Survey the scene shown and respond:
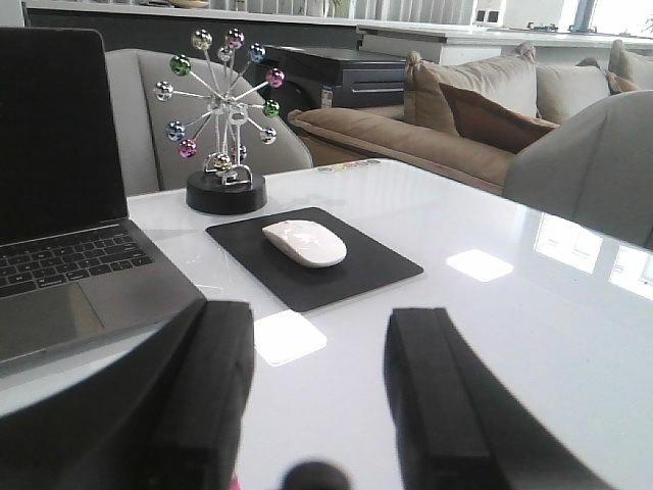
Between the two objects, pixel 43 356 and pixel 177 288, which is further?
pixel 177 288

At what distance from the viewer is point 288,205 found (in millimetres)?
673

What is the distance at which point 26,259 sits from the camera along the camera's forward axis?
1.521 feet

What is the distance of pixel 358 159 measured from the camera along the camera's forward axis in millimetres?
1487

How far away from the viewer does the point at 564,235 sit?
0.645 m

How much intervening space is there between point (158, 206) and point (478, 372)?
596mm

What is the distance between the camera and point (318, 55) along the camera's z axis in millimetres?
1881

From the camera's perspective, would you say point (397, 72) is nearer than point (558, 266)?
No

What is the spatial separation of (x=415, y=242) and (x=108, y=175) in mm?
353

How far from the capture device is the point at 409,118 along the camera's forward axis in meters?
1.725

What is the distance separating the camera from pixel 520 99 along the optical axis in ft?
6.656

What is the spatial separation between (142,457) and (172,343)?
0.070 ft

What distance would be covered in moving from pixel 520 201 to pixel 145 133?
67.7cm

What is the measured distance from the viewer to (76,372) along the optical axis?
348mm

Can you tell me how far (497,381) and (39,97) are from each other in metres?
0.527

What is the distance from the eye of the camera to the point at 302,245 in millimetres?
510

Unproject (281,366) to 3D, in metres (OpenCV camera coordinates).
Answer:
(-0.034, 0.107, 0.371)

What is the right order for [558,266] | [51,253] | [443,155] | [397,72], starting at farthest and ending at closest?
[397,72] > [443,155] > [558,266] > [51,253]

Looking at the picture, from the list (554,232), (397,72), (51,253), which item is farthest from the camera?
(397,72)

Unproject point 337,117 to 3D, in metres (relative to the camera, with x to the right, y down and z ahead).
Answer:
(0.031, -0.327, 1.570)

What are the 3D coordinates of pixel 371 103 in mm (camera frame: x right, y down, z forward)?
(170, -452, 1909)

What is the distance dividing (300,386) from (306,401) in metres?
0.015

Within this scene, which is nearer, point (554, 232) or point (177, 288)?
point (177, 288)
